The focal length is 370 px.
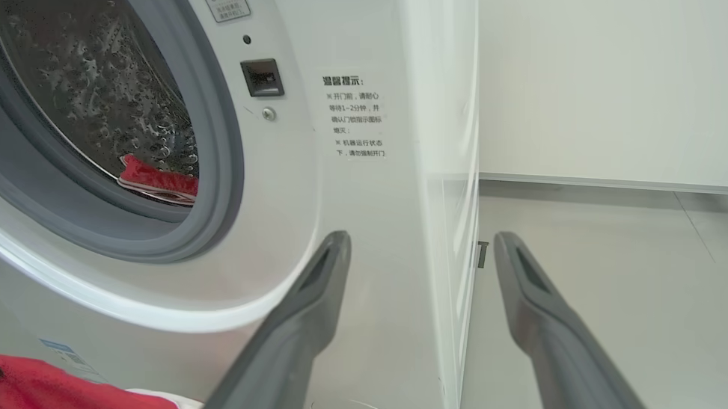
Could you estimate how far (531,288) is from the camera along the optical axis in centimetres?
7.8

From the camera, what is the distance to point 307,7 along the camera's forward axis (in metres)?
0.168

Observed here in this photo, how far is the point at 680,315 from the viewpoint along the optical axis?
519 mm

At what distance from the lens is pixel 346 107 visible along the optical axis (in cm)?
19.0

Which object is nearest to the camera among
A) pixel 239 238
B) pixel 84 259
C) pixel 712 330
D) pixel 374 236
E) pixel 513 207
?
pixel 374 236

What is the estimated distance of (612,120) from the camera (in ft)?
2.131

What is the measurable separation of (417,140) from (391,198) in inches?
1.59

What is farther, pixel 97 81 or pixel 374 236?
pixel 97 81

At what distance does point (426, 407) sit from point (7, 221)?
0.456 metres

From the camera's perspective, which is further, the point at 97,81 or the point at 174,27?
the point at 97,81

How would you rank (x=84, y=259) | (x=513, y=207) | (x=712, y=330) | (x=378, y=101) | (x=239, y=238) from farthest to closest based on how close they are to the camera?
(x=513, y=207), (x=712, y=330), (x=84, y=259), (x=239, y=238), (x=378, y=101)

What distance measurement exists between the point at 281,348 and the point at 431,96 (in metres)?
0.162

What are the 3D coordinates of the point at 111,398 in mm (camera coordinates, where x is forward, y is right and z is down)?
(259, -169, 131)

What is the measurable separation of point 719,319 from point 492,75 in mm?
558

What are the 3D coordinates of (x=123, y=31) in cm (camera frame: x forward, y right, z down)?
(57.2, -35.4, -25.5)

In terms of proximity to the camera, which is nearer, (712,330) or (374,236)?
(374,236)

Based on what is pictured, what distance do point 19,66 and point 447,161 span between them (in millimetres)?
433

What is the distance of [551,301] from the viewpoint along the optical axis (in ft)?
0.241

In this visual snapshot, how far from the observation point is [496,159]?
0.783 meters

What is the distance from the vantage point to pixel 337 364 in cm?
33.9

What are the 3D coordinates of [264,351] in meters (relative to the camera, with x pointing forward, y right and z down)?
(0.069, -0.018, 0.027)

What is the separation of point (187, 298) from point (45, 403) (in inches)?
5.28

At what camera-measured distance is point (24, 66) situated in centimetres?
39.4
